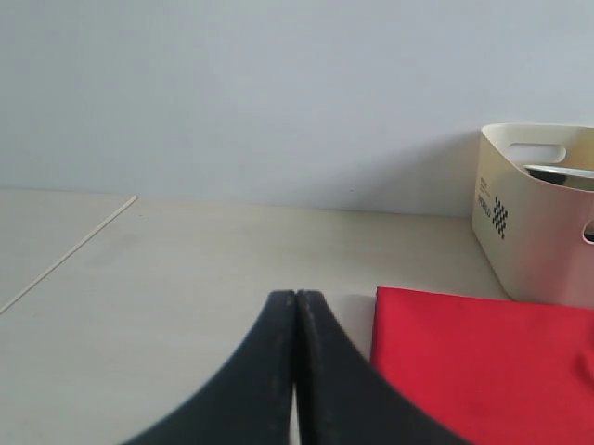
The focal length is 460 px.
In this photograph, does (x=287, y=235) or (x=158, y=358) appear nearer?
(x=158, y=358)

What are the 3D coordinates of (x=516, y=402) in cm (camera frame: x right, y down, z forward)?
(17.1, 15.5, 35.6)

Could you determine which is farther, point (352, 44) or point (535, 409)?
point (352, 44)

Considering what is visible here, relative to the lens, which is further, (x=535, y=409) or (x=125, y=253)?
(x=125, y=253)

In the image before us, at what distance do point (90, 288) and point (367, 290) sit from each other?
12.13 inches

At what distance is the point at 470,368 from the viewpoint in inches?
15.35

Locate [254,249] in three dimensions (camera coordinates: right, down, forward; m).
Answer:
(-0.053, 0.063, 0.596)

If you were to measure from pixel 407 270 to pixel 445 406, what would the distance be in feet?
0.708

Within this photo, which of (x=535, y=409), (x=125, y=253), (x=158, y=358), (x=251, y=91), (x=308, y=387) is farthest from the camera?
(x=251, y=91)

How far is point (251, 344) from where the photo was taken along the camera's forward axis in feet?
0.287

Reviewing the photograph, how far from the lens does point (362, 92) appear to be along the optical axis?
63.3 centimetres

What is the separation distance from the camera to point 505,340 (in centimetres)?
42.2

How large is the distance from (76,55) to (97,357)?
45.2cm

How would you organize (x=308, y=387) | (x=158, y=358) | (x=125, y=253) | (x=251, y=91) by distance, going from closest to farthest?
(x=308, y=387) → (x=158, y=358) → (x=125, y=253) → (x=251, y=91)

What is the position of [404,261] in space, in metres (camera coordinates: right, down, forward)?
(0.136, 0.075, 0.572)

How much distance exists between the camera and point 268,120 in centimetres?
67.2

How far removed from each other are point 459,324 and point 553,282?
0.112m

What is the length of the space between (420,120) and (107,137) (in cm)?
47.5

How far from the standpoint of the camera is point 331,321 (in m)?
0.096

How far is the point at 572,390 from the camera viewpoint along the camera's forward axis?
0.367 meters

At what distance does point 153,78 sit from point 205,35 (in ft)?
0.335

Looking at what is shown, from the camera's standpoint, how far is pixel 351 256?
58.3cm

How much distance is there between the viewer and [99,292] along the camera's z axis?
50.6cm
